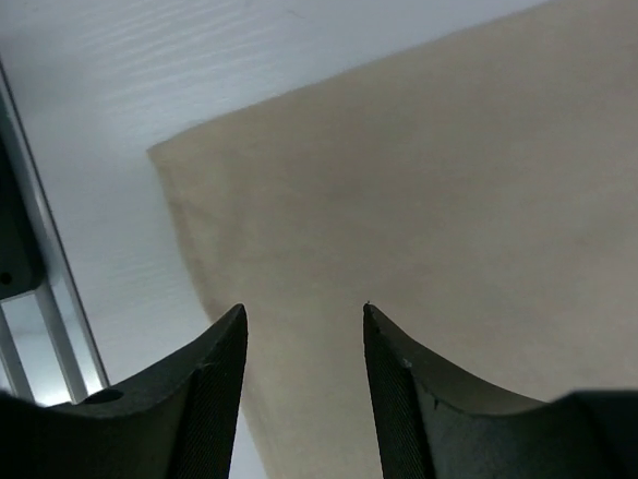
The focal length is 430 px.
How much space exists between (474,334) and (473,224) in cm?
5.9

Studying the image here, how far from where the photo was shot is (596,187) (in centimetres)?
22.4

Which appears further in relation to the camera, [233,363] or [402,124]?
[402,124]

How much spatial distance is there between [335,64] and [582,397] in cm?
20.9

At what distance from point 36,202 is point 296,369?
16.2 cm

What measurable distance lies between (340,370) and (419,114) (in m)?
0.140

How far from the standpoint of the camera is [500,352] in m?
0.229

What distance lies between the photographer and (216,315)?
225 mm

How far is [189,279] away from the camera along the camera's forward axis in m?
0.223

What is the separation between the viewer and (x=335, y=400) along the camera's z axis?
22.9 centimetres

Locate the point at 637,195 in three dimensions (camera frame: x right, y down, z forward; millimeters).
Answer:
(166, -23, 224)

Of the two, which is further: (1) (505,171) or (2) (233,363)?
(1) (505,171)

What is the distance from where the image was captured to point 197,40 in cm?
21.5

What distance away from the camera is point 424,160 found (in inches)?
8.70

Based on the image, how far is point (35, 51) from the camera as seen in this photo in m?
0.214

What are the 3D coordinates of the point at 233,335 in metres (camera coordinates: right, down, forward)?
(-0.023, 0.026, 0.114)

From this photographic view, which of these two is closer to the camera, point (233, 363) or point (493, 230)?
point (233, 363)

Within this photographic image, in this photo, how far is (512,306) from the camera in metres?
0.227

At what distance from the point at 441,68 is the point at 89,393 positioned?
252 millimetres

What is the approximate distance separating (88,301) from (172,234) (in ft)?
0.193

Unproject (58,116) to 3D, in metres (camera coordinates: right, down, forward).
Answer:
(-0.135, -0.064, 0.216)
